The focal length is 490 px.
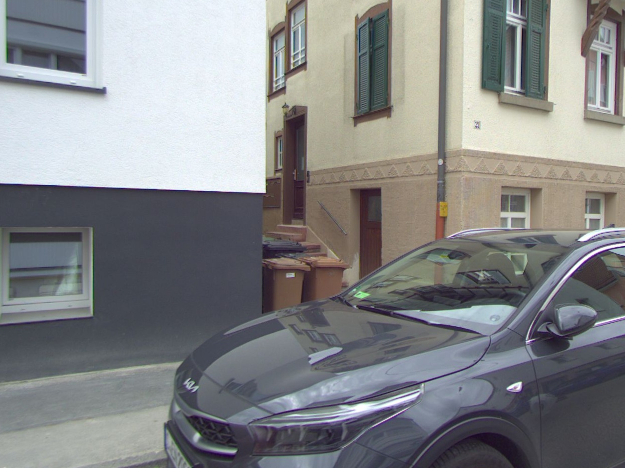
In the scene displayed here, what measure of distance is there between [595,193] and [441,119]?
388 centimetres

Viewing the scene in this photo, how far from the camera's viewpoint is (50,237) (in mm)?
5089

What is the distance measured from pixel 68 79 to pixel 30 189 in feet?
3.36

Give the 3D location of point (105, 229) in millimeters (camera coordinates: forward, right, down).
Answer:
(4557, -1869, -43)

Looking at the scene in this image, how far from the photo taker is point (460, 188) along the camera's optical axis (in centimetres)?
687

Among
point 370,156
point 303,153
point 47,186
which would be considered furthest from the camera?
point 303,153

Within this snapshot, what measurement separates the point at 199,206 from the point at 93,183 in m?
0.98

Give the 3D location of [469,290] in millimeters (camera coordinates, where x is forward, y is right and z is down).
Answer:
(3887, 1257, 428)

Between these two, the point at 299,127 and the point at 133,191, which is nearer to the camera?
the point at 133,191

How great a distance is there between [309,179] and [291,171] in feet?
4.52

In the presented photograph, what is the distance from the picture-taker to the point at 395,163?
8.05 meters

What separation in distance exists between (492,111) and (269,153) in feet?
22.0

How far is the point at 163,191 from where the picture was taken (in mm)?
4816

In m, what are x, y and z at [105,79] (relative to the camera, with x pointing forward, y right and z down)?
(4.47, -1.85, -1.33)

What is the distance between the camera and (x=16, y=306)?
4.62 meters

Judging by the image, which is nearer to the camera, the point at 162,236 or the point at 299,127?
the point at 162,236

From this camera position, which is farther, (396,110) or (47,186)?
(396,110)

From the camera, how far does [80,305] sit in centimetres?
484

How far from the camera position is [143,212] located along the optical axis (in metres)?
4.75

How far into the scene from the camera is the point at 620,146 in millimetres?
8814

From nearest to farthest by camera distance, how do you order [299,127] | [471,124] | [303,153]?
[471,124], [303,153], [299,127]

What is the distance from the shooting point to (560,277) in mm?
2368

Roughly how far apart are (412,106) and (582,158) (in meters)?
3.16
